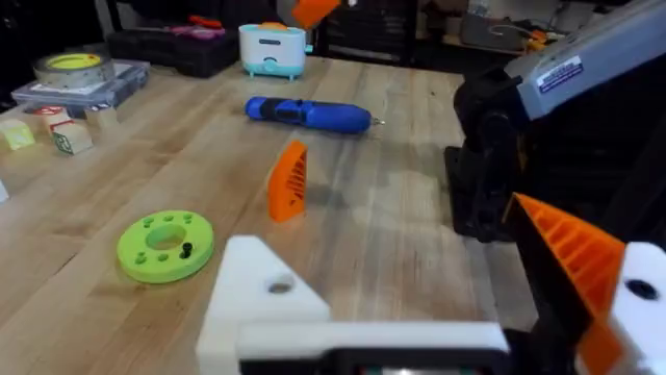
**Question:** will need to grip the green disc, how wide is it
In meters, please. Return JSON.
**Answer:** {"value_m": 0.09}

